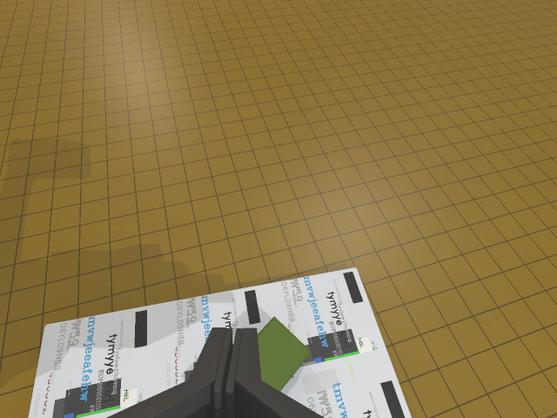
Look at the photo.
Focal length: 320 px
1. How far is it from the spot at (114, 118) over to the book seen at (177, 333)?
20.9 cm
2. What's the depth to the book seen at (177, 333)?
18.5 cm
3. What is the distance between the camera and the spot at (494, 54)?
38.5 cm
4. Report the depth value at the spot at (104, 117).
29.4 cm
